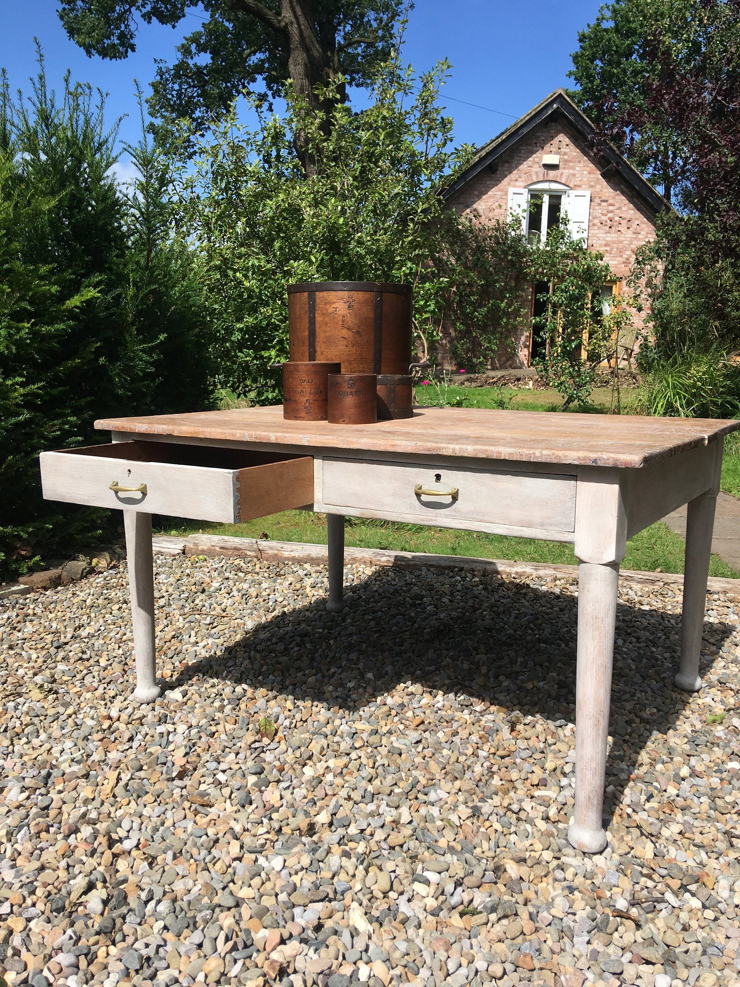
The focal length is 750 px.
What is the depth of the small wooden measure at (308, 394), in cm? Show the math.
Endpoints: (312, 361), (312, 420)
True size ≈ 21.0 cm
Size in pixels = 420 - 361 = 59 px
Distance from the camera = focal length · true size / size in pixels = 750 · 21.0 / 59 = 266.9 cm
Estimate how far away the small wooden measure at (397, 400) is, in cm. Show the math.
Endpoints: (395, 374), (395, 419)
True size ≈ 16.7 cm
Size in pixels = 419 - 374 = 45 px
Distance from the camera = focal length · true size / size in pixels = 750 · 16.7 / 45 = 278.3 cm
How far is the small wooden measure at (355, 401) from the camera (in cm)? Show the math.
Endpoints: (351, 373), (351, 424)
True size ≈ 16.9 cm
Size in pixels = 424 - 373 = 51 px
Distance from the camera = focal length · true size / size in pixels = 750 · 16.9 / 51 = 248.5 cm
